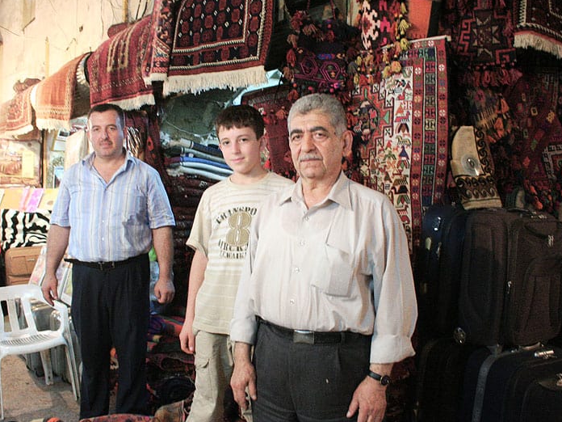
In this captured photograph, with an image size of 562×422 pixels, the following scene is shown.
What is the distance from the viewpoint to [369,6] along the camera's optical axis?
2.67m

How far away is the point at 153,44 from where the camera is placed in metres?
3.28

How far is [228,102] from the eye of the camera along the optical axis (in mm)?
3992

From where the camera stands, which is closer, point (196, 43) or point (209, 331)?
point (209, 331)

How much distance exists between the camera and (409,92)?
254 centimetres

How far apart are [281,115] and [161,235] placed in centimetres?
103

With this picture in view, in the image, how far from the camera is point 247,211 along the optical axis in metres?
1.91

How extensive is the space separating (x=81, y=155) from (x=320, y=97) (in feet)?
14.4

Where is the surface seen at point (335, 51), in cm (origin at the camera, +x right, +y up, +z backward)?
(32, 93, -278)

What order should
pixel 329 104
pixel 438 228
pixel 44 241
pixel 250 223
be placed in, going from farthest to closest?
pixel 44 241 → pixel 438 228 → pixel 250 223 → pixel 329 104

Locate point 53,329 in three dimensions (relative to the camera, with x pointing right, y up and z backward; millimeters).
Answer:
(-1680, -874, -3453)

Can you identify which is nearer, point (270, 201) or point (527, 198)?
point (270, 201)

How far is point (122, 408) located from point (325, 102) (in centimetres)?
209

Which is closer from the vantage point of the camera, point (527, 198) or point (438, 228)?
point (438, 228)

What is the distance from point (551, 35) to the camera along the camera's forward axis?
8.14ft

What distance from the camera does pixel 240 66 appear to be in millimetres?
2814

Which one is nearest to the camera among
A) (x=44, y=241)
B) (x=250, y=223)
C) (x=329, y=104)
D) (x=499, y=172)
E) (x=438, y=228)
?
(x=329, y=104)

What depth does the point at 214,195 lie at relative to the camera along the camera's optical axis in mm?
2025

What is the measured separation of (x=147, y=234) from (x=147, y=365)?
0.89 metres

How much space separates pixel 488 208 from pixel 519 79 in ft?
3.49

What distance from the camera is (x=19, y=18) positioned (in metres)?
8.73

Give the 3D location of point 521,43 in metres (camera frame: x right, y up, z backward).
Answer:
(1.23, 0.85, -2.43)

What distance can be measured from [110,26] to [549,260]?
5062 mm
